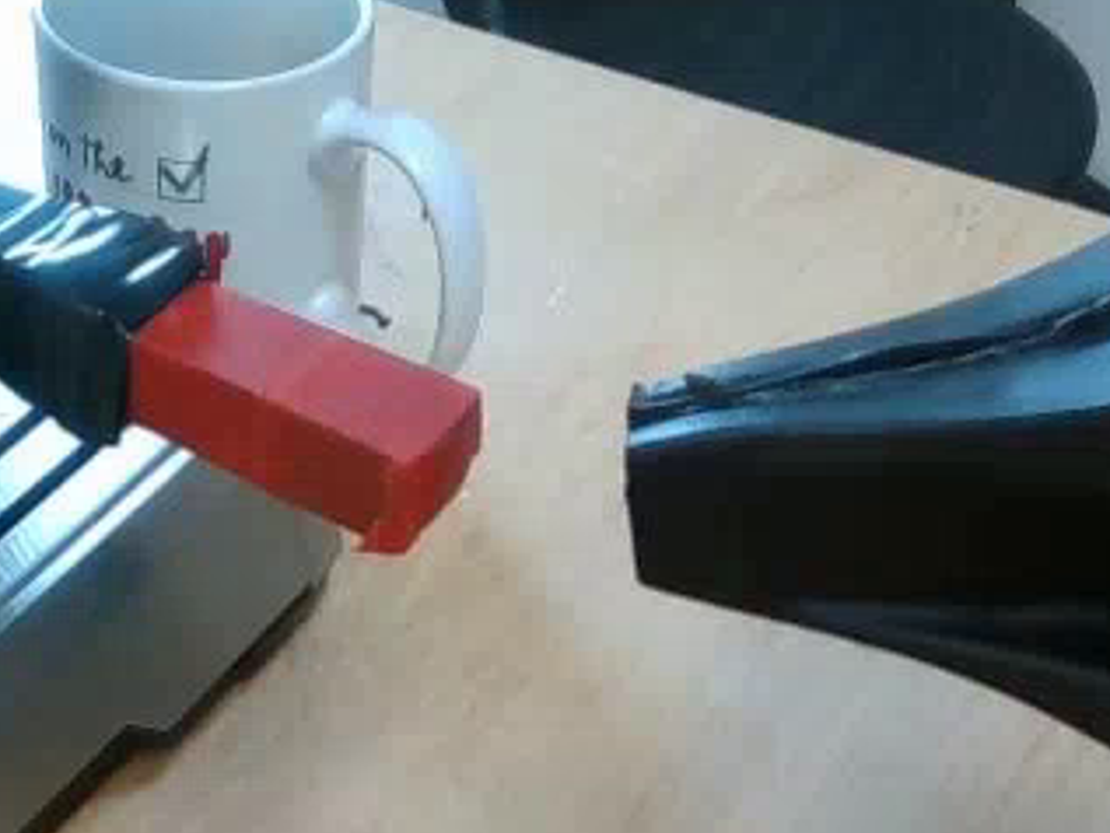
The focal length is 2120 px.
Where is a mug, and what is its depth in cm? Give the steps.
Location: (246, 103)
Endpoints: (35, 29), (474, 195)
Span in the image = √((474 - 35)² + (195 - 29)²) = 469 px
Actual span ≈ 10.8 cm
Distance = focal length × actual span / span in the image = 2120 × 10.8 / 469 = 48.8 cm
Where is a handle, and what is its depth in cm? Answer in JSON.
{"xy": [400, 138], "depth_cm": 48.4}
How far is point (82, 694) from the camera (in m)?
0.407
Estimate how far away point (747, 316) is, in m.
0.582
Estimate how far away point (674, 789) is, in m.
0.450
